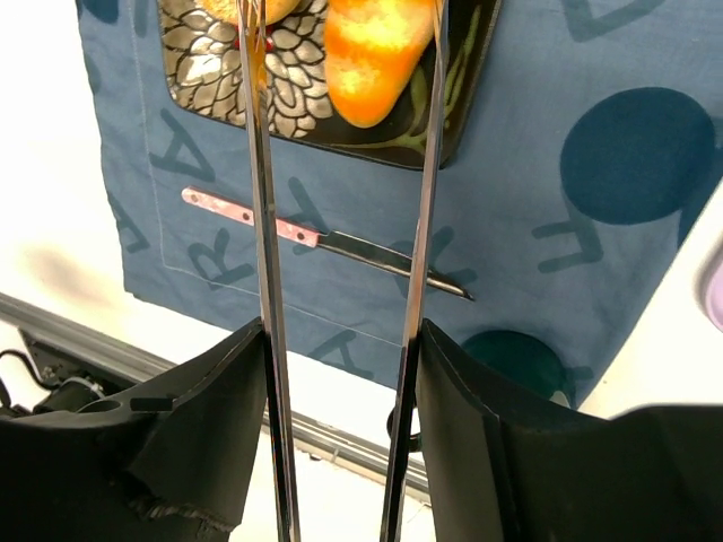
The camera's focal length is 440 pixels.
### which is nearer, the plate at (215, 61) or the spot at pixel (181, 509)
the spot at pixel (181, 509)

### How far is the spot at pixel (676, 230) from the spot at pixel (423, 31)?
roughly 6.8 inches

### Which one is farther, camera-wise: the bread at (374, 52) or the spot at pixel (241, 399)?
the bread at (374, 52)

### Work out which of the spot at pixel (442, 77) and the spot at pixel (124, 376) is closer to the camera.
the spot at pixel (442, 77)

